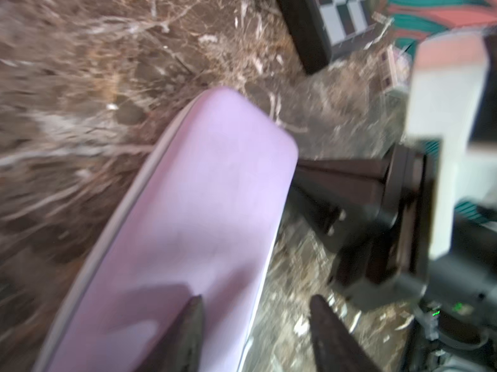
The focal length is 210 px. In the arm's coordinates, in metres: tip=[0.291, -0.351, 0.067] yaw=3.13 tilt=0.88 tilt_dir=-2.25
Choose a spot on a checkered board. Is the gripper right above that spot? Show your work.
Checkered board: at (344, 16)
Spot straight below the gripper: (233, 295)
Offset right in the image ≈ 0.141 m
Offset up in the image ≈ 0.248 m
Image right, in the arm's axes = (cos(yaw), sin(yaw)) = (cos(3.13), sin(3.13)) = (-1.000, 0.012)
Image up, in the arm's axes = (-sin(yaw), cos(yaw)) = (-0.012, -1.000)
Move = offset right × image right + offset up × image up = 0.141 × (-1.000, 0.012) + 0.248 × (-0.012, -1.000) = (-0.144, -0.246) m
Goal = tip + move = (0.291, -0.351) + (-0.144, -0.246) = (0.147, -0.597) m
Distance to move = √((-0.144)² + (-0.246)²) = 0.285 m
Lined up (within 0.02 m)? 0.285 ≥ 0.02, so no
